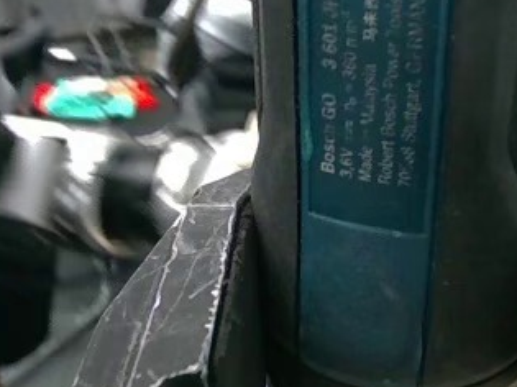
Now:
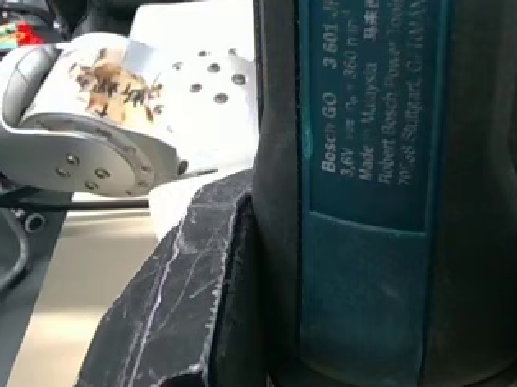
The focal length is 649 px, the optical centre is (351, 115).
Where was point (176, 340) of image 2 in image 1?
on the gripper
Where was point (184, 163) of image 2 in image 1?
hidden
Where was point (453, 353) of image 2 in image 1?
on the gripper
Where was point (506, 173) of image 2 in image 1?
on the gripper
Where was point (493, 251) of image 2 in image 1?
on the gripper
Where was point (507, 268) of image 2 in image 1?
on the gripper
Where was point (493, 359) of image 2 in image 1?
on the gripper
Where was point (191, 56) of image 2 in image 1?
hidden
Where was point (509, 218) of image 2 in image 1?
on the gripper
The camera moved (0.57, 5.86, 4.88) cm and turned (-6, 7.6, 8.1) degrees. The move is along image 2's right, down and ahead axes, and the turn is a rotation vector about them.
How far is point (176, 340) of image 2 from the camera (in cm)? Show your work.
Match in image 1: it moves with the camera, so can't triangulate
Estimated depth ≈ 5.9 cm
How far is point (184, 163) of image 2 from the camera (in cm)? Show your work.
Match in image 1: hidden, so can't triangulate
Estimated depth ≈ 23.3 cm
